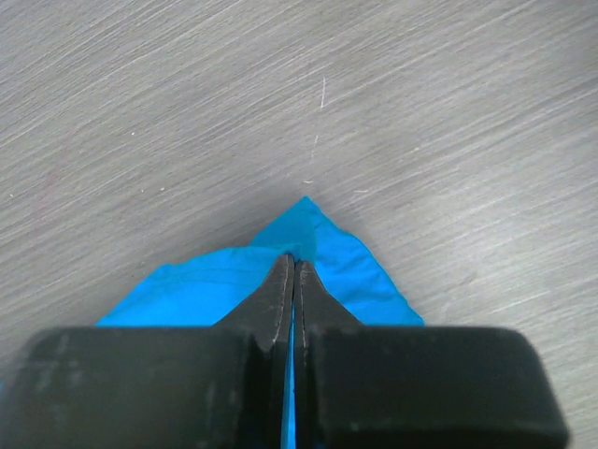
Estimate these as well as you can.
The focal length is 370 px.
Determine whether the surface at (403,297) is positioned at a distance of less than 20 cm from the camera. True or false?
False.
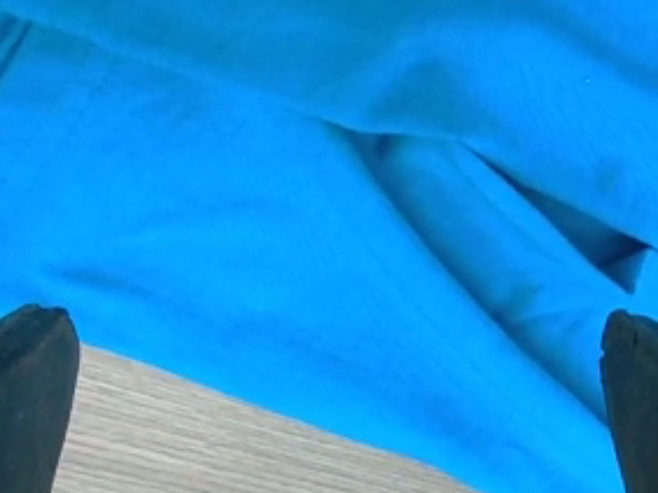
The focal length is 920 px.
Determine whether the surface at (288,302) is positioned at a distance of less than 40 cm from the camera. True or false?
True.
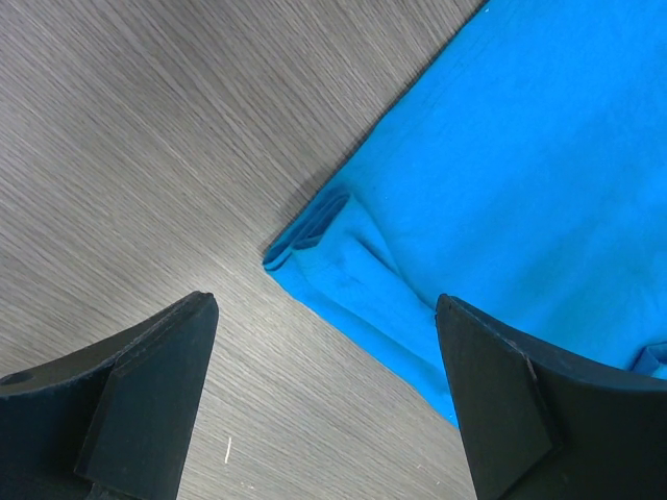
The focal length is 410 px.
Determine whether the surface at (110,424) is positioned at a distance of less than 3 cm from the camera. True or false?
False.
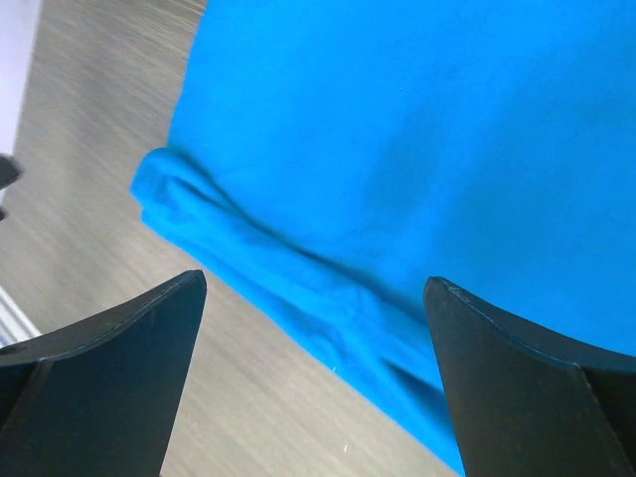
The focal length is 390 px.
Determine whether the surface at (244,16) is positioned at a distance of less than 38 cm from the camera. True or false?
True.
